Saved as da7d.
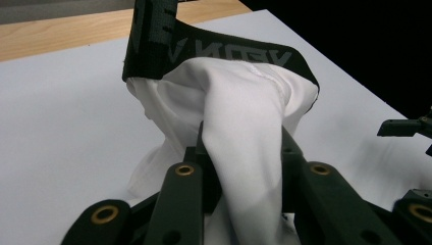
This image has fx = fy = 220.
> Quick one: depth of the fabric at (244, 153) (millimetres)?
About 80 millimeters.
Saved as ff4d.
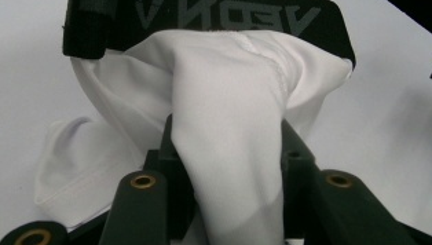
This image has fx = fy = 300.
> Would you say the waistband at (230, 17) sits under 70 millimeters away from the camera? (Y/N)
N.
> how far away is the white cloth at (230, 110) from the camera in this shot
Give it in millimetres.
About 88 millimeters.
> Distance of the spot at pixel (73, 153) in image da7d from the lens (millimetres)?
About 202 millimeters.
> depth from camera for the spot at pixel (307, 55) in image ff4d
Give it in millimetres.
About 128 millimeters.
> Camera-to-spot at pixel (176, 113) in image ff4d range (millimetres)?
About 87 millimeters.
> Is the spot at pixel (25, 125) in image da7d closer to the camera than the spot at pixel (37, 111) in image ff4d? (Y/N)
N.
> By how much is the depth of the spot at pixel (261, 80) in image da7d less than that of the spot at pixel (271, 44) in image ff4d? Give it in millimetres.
21 millimeters.
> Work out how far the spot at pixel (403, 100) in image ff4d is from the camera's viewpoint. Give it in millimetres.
About 299 millimeters.
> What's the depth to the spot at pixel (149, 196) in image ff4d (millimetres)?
About 67 millimeters.
